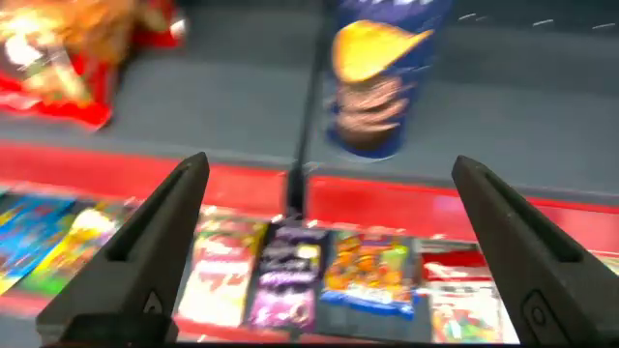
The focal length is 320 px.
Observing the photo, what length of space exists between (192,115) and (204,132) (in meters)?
0.028

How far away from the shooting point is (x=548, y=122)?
0.282 meters

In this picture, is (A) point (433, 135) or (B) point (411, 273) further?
(B) point (411, 273)

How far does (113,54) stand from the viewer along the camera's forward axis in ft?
0.982

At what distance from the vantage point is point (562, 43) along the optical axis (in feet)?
1.290

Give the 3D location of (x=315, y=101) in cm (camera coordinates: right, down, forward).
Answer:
(0.8, -7.1, 28.9)

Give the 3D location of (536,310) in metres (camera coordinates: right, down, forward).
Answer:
(0.058, 0.033, 0.079)

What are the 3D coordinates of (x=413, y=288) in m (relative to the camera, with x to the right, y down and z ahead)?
(0.194, 0.197, 0.579)

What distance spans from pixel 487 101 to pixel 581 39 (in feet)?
0.765

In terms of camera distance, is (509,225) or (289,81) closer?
(509,225)

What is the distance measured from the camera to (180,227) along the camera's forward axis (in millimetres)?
100

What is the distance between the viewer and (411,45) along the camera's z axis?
17.3 cm

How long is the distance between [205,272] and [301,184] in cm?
41.6

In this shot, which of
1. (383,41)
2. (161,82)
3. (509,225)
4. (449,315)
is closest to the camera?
(509,225)

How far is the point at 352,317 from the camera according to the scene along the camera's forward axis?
553 millimetres

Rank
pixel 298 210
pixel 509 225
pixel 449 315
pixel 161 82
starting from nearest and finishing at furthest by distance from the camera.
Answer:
1. pixel 509 225
2. pixel 298 210
3. pixel 161 82
4. pixel 449 315

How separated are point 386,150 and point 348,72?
0.217ft

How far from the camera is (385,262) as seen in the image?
590 millimetres

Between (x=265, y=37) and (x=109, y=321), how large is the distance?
0.364 metres

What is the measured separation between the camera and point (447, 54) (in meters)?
0.360

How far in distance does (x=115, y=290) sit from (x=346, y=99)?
172 mm

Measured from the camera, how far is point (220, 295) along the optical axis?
558mm

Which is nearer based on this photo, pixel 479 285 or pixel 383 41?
pixel 383 41
